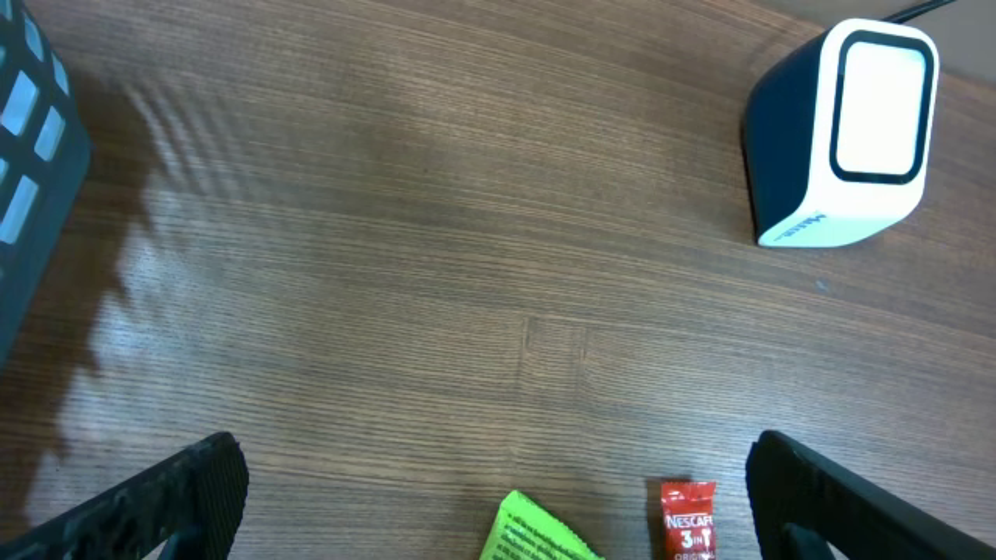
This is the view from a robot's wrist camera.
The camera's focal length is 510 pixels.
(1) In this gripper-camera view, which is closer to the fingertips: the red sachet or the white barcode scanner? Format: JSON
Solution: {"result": "red sachet"}
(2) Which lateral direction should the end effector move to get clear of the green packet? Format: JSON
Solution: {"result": "left"}
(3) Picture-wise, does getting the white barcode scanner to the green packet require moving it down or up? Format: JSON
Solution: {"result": "down"}
